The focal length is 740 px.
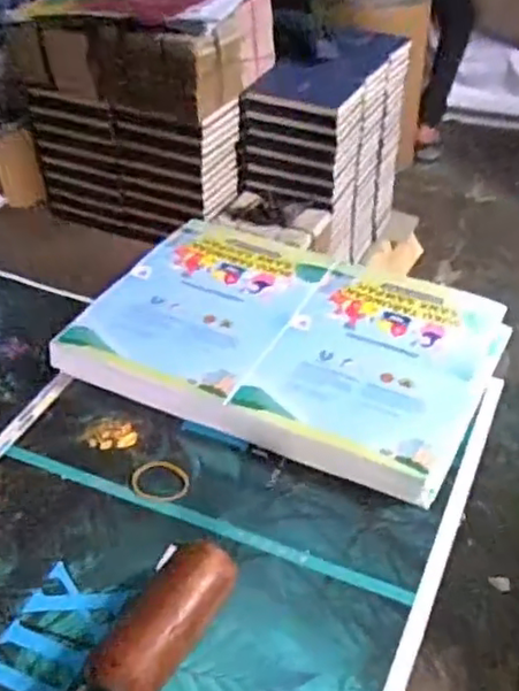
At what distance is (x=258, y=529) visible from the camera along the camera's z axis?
48.6 centimetres

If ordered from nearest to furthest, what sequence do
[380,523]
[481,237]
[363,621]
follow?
[363,621]
[380,523]
[481,237]

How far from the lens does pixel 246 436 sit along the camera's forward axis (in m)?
0.539

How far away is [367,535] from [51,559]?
0.680 feet

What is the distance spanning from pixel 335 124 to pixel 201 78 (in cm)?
32.7

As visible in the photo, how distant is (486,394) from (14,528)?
1.201 feet

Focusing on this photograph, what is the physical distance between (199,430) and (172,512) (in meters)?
0.075

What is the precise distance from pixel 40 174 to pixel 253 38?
1.926ft

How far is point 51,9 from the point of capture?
1669mm

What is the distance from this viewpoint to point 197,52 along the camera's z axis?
1433 millimetres

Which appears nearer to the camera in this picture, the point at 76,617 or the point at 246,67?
the point at 76,617

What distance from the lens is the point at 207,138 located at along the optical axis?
155.2 centimetres

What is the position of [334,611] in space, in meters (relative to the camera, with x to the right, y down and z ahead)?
(0.046, 0.164, 0.441)

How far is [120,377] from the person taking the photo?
0.579 meters

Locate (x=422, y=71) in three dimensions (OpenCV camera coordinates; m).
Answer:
(0.579, -0.958, 2.705)

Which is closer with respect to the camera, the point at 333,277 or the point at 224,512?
the point at 224,512

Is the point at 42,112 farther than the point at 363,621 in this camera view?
Yes

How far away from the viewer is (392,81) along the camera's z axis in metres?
1.838

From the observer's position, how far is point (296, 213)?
65.19 inches

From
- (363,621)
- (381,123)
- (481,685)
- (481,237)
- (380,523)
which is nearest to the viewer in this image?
(363,621)

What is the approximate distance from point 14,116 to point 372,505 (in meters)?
1.519

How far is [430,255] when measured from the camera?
2.356 m

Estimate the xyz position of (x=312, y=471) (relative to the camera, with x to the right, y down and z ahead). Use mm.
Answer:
(38, 91, 526)
